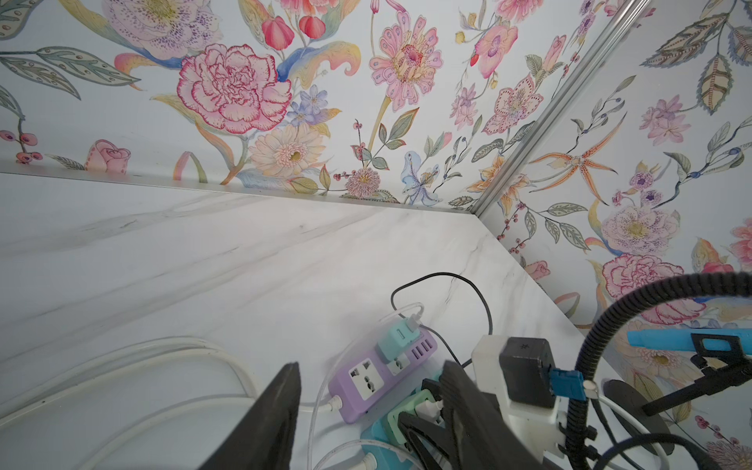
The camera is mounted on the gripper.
Measured left/right from the fingertips, the purple power strip near x=364, y=380 sits 0.9 cm left.
The up/down offset of the purple power strip near x=364, y=380 from the tool axis, in the tool frame, is 18.3 cm down.
Looking down the gripper's axis, the fingertips are behind the purple power strip near x=364, y=380 by 12.6 cm.
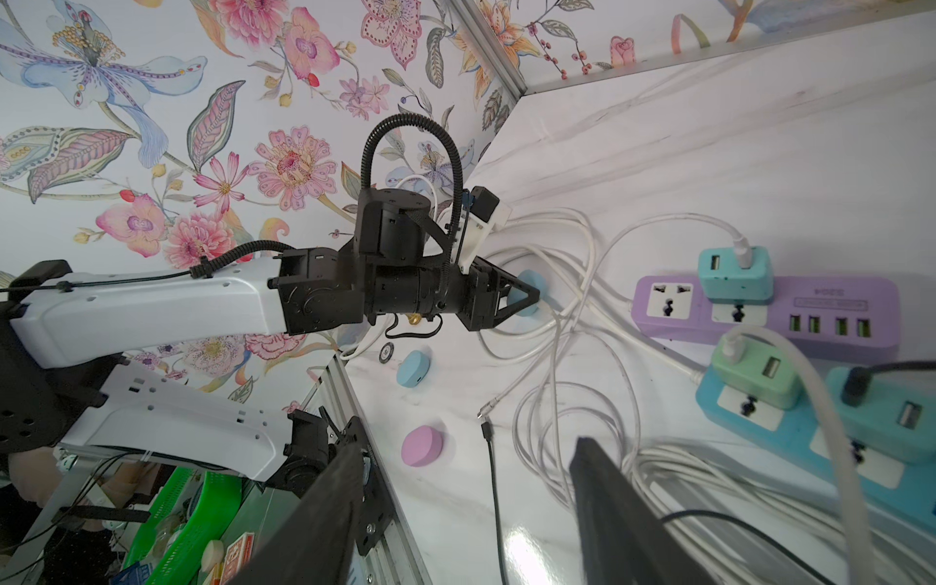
Measured left/right from the fingertips, the purple power strip near x=836, y=315 sits 25.8 cm right.
Looking down the gripper's axis, the fingertips are behind the purple power strip near x=836, y=315 by 12.9 cm.
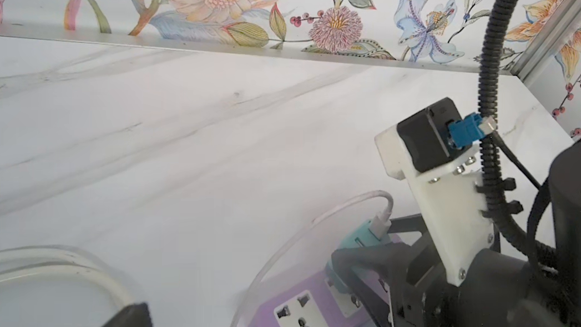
Measured left/right from the fingertips, the purple power strip near x=299, y=323 sits 2.5 cm left.
Looking down the gripper's axis, the fingertips are behind the purple power strip near x=299, y=323 by 12.3 cm.
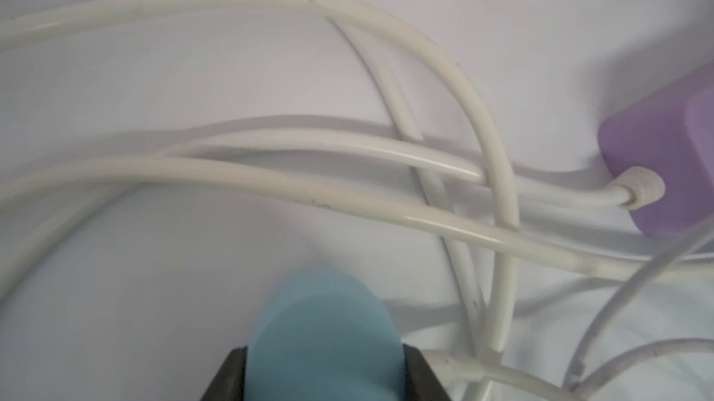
Measured left/right from the fingertips, the purple power strip near x=666, y=135 sits 11.7 cm right.
Looking down the gripper's axis, the fingertips are behind the purple power strip near x=666, y=135 by 4.9 cm.
